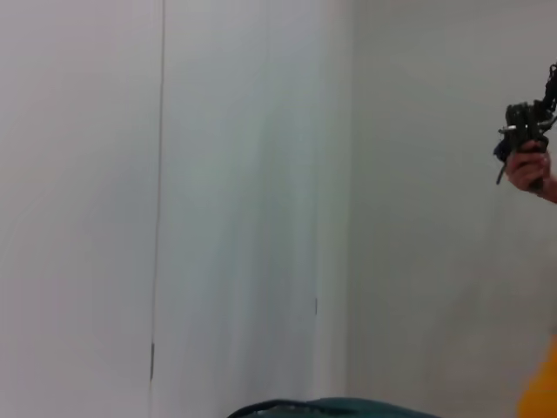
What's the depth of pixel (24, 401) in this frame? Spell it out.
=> four hundred fifty-nine millimetres
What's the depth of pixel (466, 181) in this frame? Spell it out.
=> one thousand five hundred nine millimetres
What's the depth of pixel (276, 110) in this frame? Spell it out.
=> one thousand twenty-one millimetres
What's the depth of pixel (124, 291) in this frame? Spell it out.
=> five hundred eighty-six millimetres
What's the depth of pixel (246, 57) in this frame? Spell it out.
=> eight hundred ninety-three millimetres
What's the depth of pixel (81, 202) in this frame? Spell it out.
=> five hundred twenty millimetres
